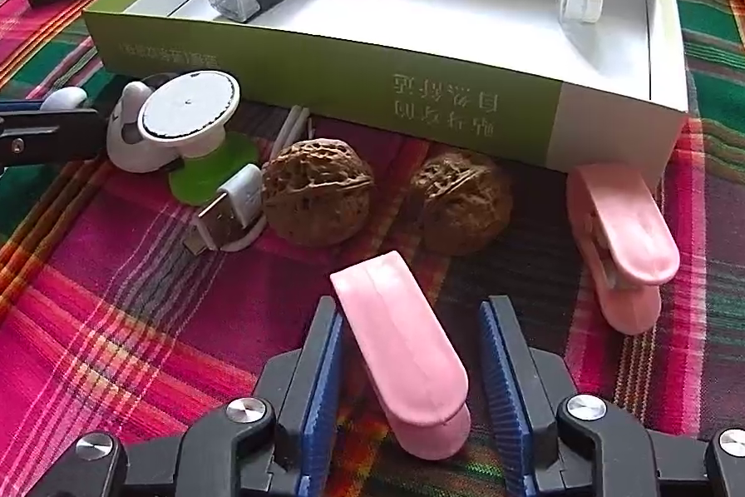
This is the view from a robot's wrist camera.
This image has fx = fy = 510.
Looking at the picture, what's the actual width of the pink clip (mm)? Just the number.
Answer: 18
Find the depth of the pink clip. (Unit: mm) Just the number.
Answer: 100
